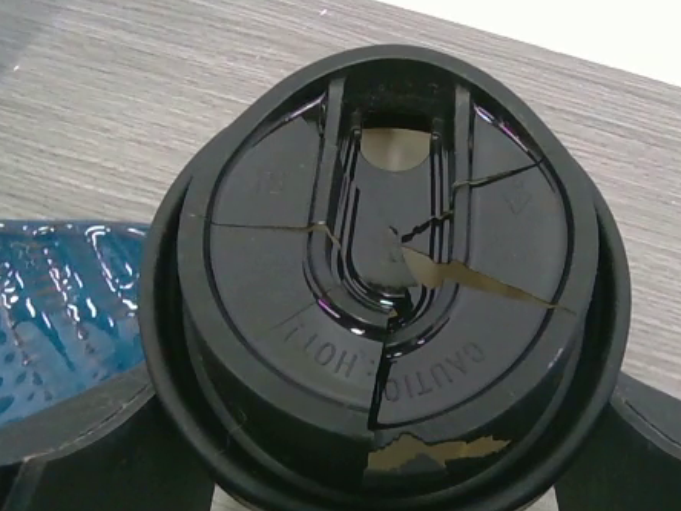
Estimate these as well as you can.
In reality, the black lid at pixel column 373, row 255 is 7.7 cm wide.
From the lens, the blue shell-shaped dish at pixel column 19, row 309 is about 19.0 cm away.
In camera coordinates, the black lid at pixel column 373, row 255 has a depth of 9.8 cm.
